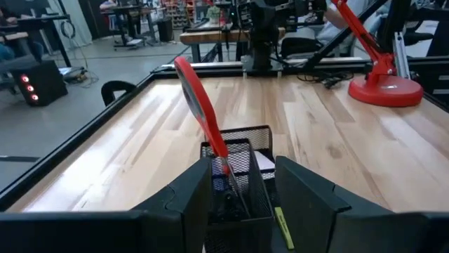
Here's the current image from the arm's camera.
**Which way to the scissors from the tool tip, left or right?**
From what I can see, left.

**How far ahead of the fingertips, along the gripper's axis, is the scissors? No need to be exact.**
That'd be 0.10 m.

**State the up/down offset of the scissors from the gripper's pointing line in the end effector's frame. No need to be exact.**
You need 0.03 m up.

